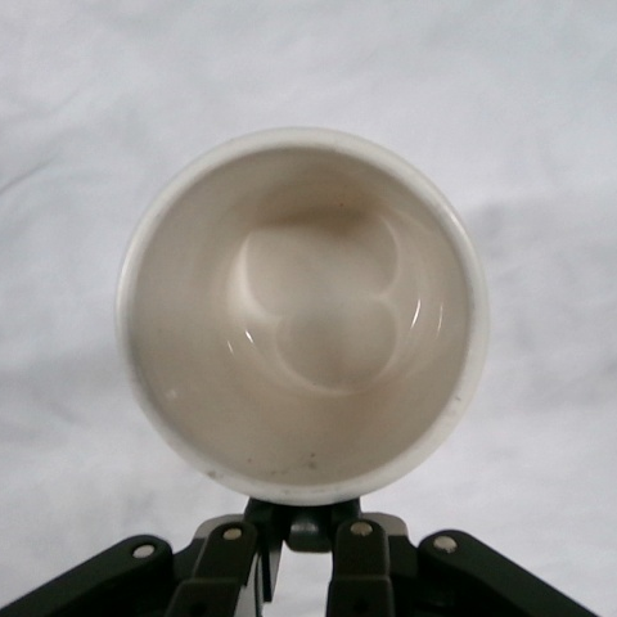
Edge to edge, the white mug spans 94 mm.
